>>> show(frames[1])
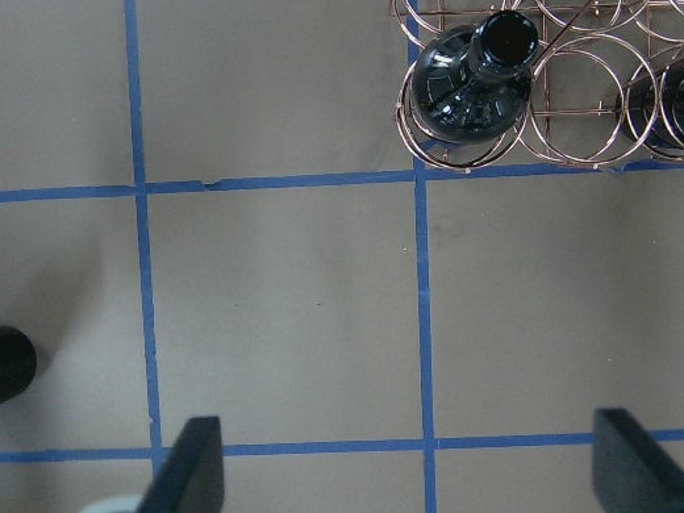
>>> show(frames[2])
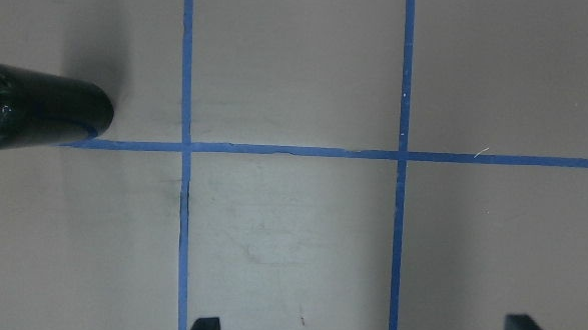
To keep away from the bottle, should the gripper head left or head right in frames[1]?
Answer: left
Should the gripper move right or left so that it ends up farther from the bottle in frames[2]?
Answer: right
